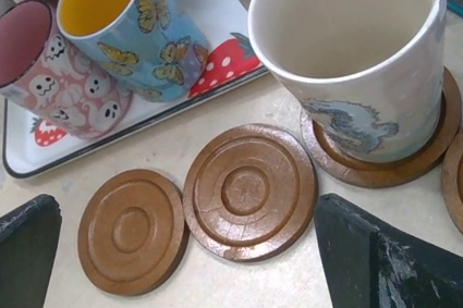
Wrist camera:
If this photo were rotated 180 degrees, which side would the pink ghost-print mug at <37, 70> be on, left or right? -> right
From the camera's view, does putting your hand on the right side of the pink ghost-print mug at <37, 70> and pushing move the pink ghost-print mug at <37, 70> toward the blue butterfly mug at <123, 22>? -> no
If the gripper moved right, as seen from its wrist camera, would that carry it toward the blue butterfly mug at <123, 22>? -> no
